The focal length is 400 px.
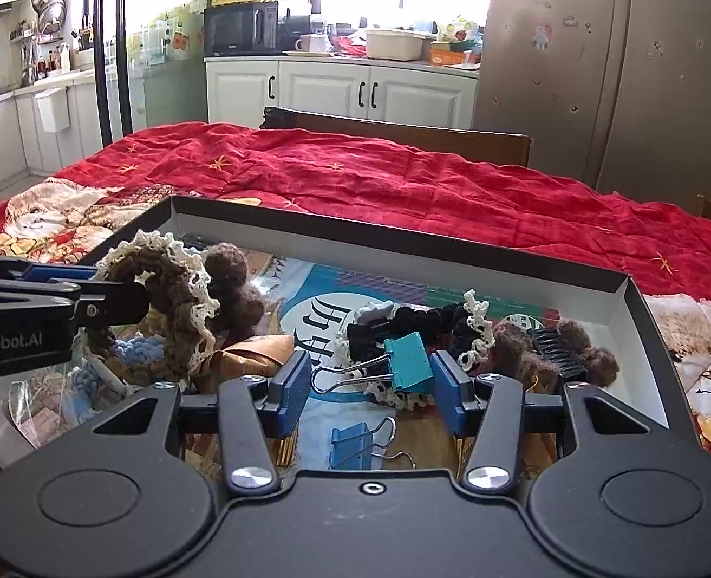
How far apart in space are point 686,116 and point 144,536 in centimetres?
145.8

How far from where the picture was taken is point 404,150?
441 millimetres

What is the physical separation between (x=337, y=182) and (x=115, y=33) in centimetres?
168.1

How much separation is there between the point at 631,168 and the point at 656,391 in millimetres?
1220

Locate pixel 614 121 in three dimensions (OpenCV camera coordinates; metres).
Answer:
(0.798, -0.507, 0.981)

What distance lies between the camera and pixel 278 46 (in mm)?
1615

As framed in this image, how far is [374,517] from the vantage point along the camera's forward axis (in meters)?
0.05

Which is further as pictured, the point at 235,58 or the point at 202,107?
the point at 202,107

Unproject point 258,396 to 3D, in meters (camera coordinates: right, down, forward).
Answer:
(-0.025, 0.027, 0.098)

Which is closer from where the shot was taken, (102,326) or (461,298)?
(102,326)

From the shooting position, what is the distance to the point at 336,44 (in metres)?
1.63

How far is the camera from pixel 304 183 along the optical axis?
1.262 ft

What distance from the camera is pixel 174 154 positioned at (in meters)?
0.43

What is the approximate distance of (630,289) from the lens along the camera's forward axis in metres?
0.20

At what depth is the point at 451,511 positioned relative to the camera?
0.05 metres

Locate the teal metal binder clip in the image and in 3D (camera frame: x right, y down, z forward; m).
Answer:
(408, 361), at (0.021, 0.029, 0.160)

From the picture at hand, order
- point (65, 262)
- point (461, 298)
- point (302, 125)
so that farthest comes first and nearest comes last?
point (302, 125), point (65, 262), point (461, 298)

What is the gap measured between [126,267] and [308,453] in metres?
0.11

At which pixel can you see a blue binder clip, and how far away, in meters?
[356, 444], 0.155 meters
